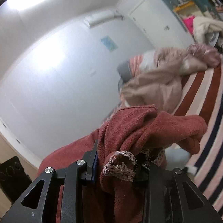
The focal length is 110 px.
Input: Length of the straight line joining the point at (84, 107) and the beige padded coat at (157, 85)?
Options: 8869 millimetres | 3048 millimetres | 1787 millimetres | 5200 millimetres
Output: 1787 millimetres
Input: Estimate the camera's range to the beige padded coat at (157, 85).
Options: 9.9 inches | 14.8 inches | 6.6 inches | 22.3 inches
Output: 22.3 inches
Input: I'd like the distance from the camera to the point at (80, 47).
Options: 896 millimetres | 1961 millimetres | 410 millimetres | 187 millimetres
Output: 1961 millimetres
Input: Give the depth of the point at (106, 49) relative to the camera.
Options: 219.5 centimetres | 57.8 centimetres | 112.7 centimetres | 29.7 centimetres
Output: 219.5 centimetres
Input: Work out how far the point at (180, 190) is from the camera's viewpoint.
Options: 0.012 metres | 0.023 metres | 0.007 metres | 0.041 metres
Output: 0.041 metres
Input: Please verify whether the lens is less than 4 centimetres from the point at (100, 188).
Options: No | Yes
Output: No
